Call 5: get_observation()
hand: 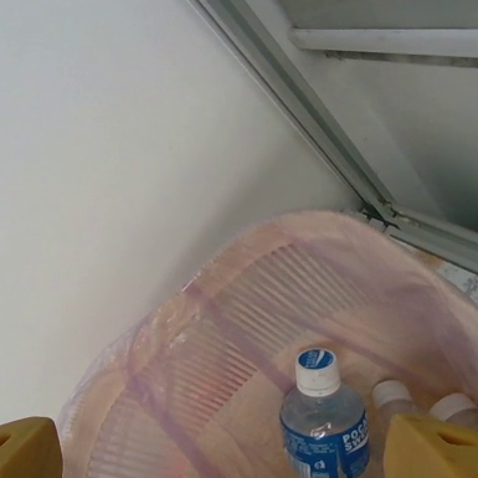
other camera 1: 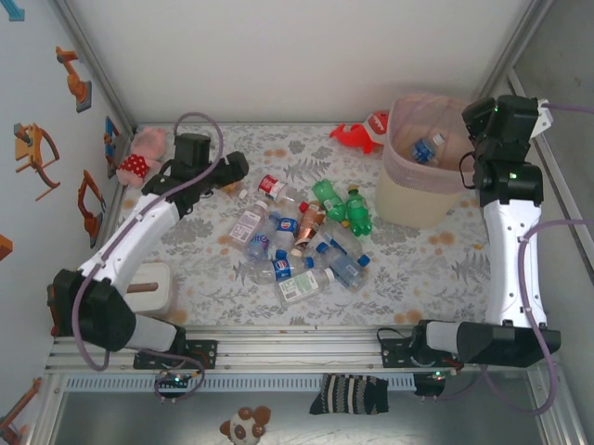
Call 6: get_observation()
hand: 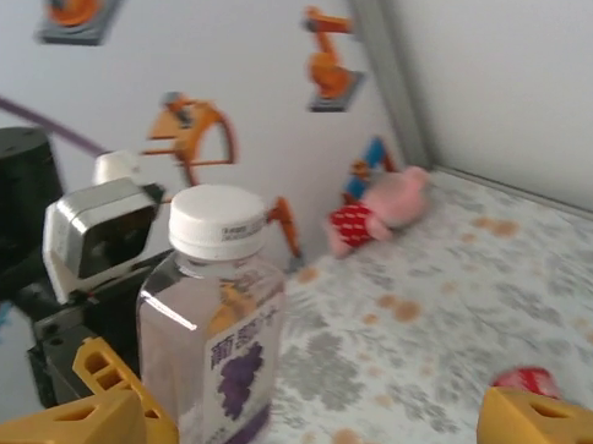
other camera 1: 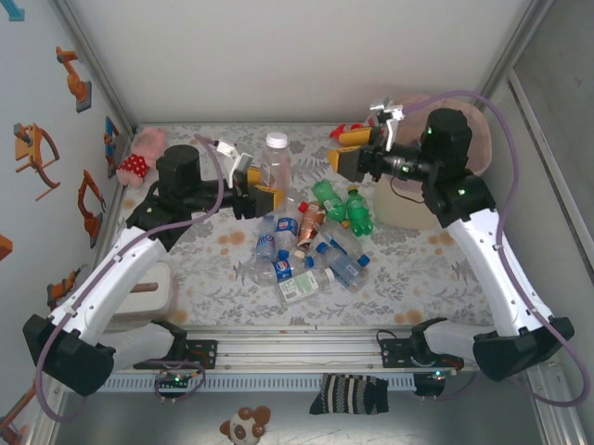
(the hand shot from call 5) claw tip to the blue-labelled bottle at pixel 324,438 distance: 27 cm.
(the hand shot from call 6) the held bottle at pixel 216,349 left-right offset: 4 cm to the left.
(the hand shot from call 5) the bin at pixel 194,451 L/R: Left.
